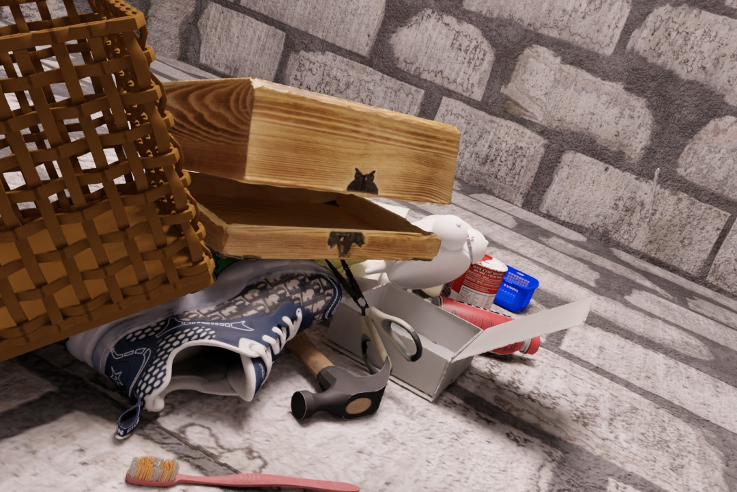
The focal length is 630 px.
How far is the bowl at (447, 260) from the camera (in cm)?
109.2
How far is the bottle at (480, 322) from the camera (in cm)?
94.5
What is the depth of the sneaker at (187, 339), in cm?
59.6
